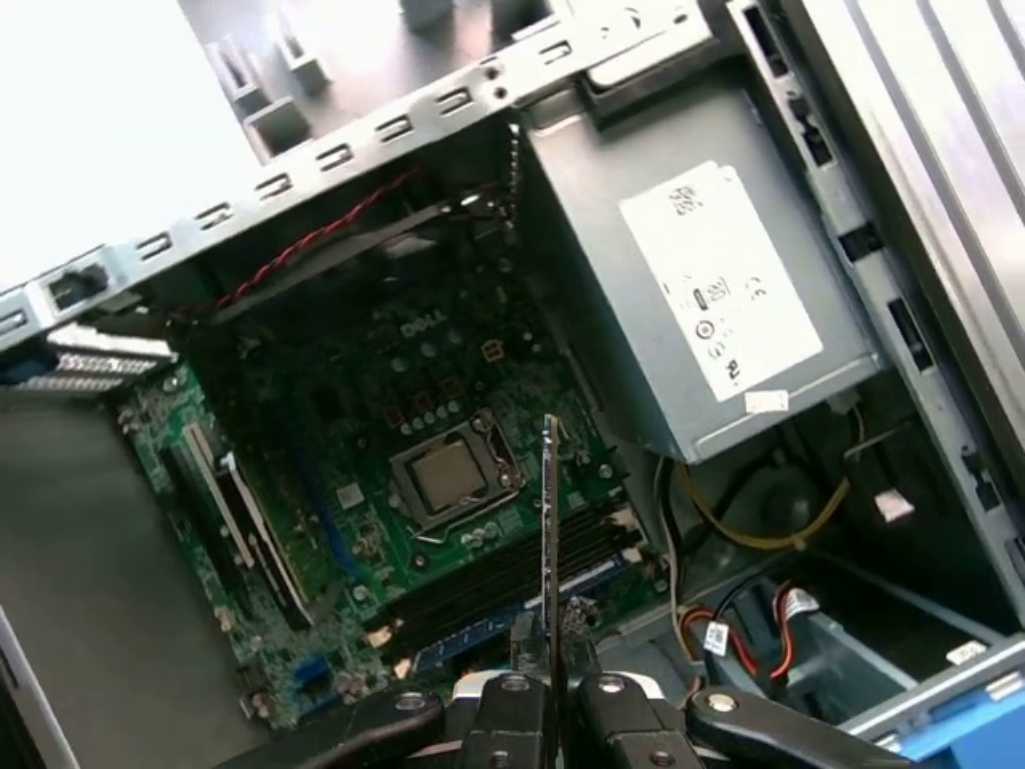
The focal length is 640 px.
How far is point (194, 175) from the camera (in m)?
0.377
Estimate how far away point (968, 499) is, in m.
0.215
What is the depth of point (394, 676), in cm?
35.0
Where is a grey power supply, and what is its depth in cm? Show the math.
Location: (721, 306)
Endpoints: (623, 121), (767, 425)
Size in pixels = √((767 - 623)² + (425 - 121)²) = 336 px
True size ≈ 11.9 cm
Distance from the camera = focal length × true size / size in pixels = 640 × 11.9 / 336 = 22.7 cm
